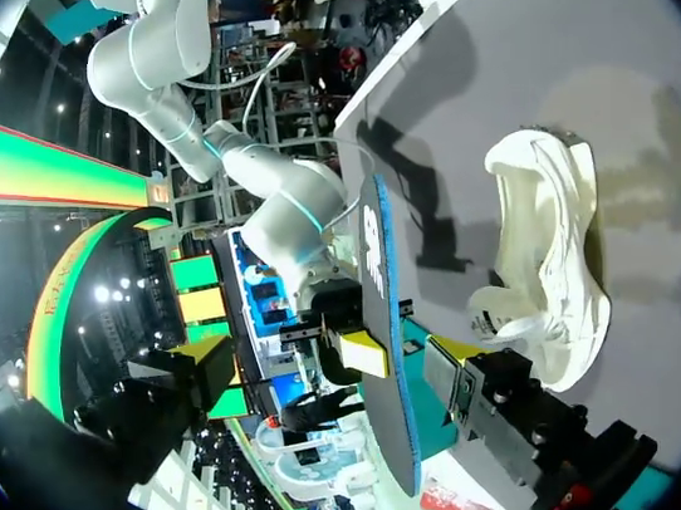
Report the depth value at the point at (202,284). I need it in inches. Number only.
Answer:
240.9
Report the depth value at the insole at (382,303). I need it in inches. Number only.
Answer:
6.1
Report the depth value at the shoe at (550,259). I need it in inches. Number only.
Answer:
6.2
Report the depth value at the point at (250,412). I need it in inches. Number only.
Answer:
236.7
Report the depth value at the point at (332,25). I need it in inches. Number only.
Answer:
87.8
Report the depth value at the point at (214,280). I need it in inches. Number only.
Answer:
244.5
